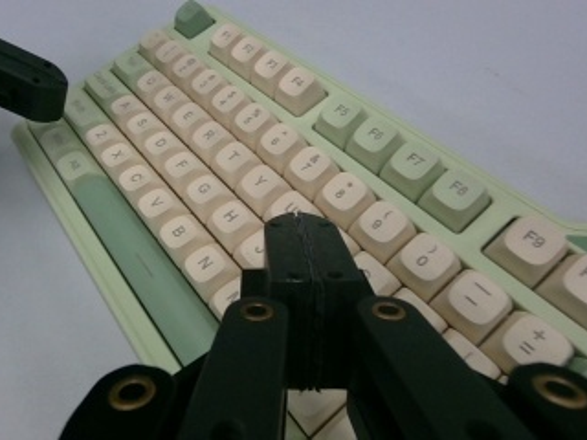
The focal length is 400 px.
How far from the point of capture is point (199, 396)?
49mm

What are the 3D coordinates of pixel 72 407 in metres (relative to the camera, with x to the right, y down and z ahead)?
(-0.086, 0.073, 0.148)

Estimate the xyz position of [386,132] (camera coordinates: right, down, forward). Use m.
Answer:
(0.036, -0.034, 0.159)

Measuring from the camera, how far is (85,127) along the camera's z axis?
194mm

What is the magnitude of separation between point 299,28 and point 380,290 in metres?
0.207

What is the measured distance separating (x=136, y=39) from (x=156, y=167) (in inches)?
6.30

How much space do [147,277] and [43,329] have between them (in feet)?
0.214

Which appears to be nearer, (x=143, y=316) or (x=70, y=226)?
(x=143, y=316)

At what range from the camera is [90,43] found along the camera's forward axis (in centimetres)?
28.8

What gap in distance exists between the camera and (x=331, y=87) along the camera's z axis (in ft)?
0.618

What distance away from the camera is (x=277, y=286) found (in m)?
0.074

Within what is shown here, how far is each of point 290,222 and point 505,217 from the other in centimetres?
8.7

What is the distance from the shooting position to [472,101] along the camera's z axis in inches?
8.58

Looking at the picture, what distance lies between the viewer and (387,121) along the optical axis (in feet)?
0.541

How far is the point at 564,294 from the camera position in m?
0.125

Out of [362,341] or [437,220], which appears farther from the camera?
[437,220]
